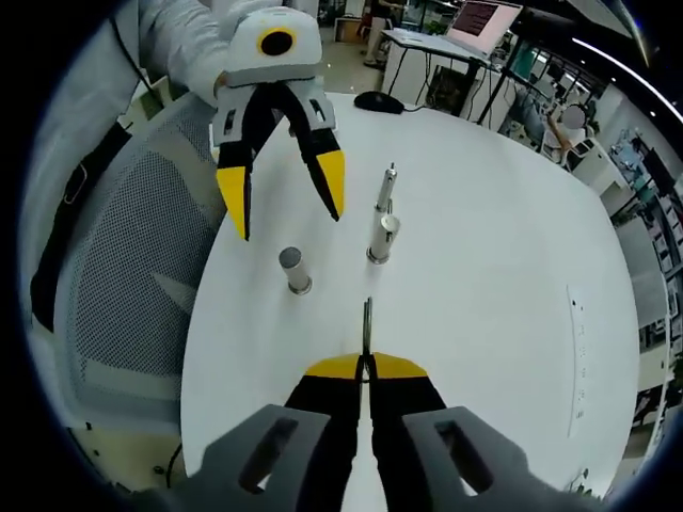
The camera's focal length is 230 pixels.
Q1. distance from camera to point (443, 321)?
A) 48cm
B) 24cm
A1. B) 24cm

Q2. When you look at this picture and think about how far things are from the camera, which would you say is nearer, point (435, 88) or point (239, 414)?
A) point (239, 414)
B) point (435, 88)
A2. A) point (239, 414)

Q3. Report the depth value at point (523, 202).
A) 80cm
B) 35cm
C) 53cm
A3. B) 35cm

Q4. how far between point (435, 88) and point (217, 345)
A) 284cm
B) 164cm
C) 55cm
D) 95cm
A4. A) 284cm

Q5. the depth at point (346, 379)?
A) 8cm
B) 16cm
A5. A) 8cm

